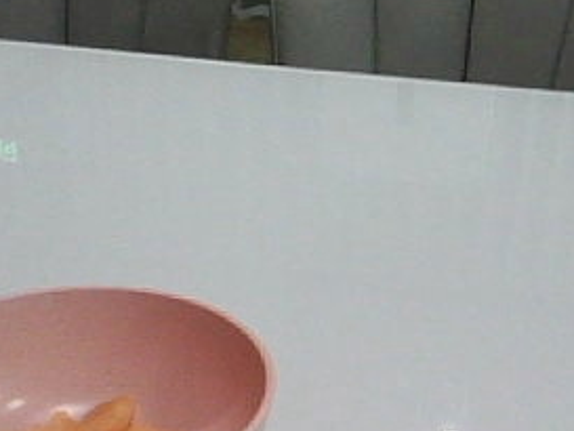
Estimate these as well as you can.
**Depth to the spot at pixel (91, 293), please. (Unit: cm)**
43.4 cm.

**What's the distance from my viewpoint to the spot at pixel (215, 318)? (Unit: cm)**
40.6 cm.

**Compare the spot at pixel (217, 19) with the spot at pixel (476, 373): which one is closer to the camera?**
The spot at pixel (476, 373).

